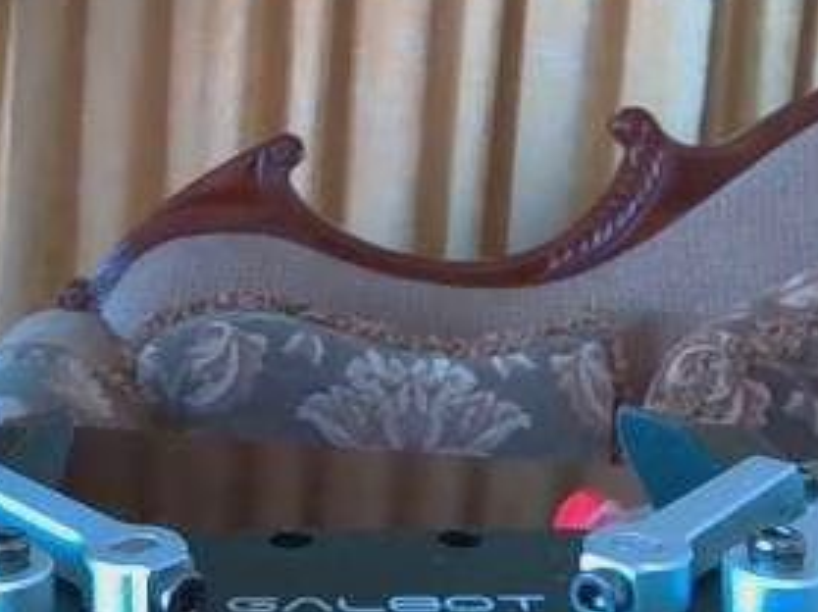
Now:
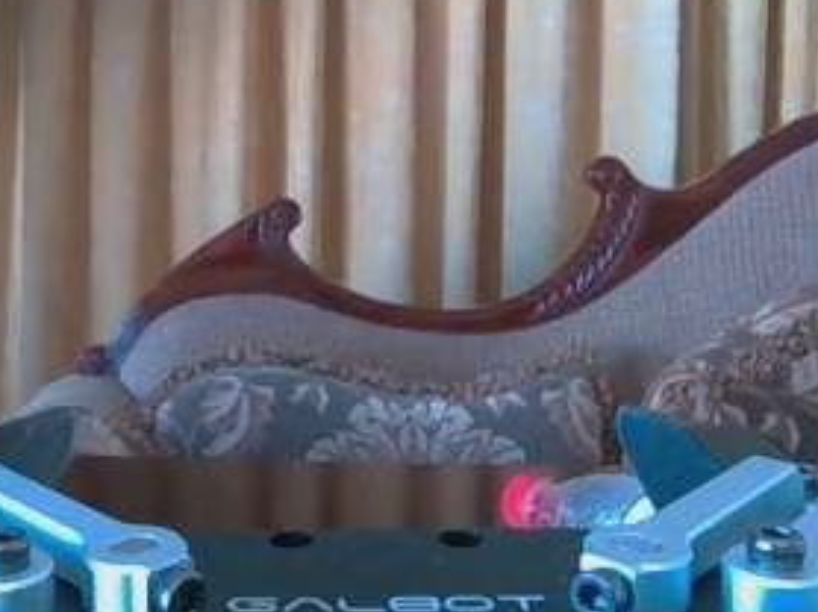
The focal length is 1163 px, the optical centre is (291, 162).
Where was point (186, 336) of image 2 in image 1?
[175, 275]
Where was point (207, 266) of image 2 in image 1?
[200, 201]
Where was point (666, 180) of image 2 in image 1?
[691, 137]
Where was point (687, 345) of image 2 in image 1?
[709, 313]
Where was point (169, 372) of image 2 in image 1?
[154, 312]
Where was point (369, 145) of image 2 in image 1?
[378, 82]
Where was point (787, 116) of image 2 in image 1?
out of view
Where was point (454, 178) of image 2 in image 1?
[466, 121]
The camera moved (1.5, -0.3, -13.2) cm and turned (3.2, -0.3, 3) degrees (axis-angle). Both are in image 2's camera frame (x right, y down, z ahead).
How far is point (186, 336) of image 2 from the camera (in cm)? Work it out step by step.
In image 1: (175, 275)
Lens distortion: small
With the camera's turn undone = (175, 275) rotated by (-3.2, 0.3, -3) degrees = (188, 347)
Shift in y = 347 − 336 = 11 px
Pixels from centre = 347 − 162 = 185 px
Depth = (focal length × move down − pixels from centre × move ahead) / shift = (1163 × (-0.3) − 185 × (-13.2)) / 11 = (-348.9 − (-2442)) / 11 = 2093.1 / 11 = 190.3 cm
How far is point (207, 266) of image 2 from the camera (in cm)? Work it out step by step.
In image 1: (200, 201)
Lens distortion: small
With the camera's turn undone = (200, 201) rotated by (-3.2, 0.3, -3) degrees = (210, 271)
Shift in y = 271 − 266 = 5 px, too small to triangulate
Depth ≈ 198.5 cm
